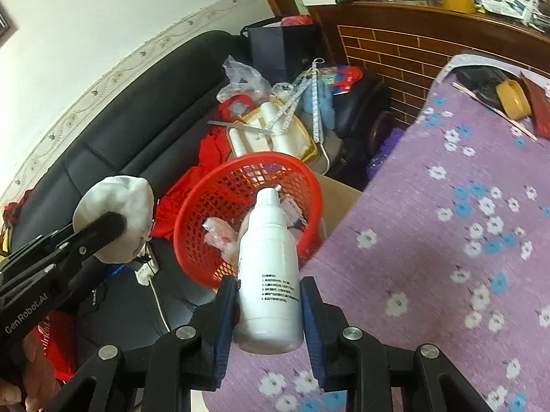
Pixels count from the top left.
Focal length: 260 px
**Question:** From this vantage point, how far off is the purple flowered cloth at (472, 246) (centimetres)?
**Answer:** About 21.8 centimetres.

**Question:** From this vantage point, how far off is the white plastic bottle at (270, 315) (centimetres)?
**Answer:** About 9.5 centimetres.

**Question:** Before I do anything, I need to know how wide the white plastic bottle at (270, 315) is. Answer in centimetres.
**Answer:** About 2.7 centimetres.

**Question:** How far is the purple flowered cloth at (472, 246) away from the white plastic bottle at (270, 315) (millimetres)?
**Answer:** About 255 millimetres.

